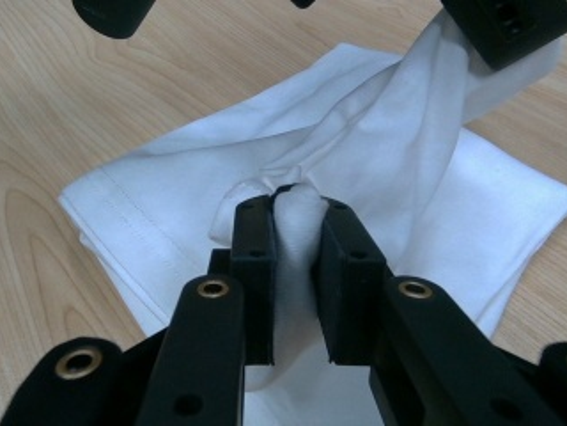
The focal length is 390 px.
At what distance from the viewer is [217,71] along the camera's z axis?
0.256 metres

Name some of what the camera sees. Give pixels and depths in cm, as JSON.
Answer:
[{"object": "white cloth", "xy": [371, 178], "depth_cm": 12.5}]

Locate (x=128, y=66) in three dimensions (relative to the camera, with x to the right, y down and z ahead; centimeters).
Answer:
(-11.0, -10.4, 26.5)

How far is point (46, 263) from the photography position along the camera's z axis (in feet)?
0.577

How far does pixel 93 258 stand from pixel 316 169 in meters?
0.118

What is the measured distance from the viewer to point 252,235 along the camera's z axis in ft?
0.280

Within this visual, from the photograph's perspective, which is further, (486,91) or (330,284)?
(486,91)

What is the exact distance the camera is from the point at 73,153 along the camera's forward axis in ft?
0.712

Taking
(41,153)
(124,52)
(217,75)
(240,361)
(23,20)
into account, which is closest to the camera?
(240,361)

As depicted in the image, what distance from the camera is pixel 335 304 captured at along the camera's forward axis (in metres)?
0.079

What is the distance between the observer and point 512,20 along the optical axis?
11.4 cm

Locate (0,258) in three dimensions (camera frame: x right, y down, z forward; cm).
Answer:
(-13.9, 2.2, 17.8)

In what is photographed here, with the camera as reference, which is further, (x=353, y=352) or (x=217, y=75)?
(x=217, y=75)

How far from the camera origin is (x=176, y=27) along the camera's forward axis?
0.954ft

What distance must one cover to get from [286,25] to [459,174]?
173 millimetres

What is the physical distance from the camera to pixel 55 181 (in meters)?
0.205

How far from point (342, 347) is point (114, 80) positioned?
0.248 metres
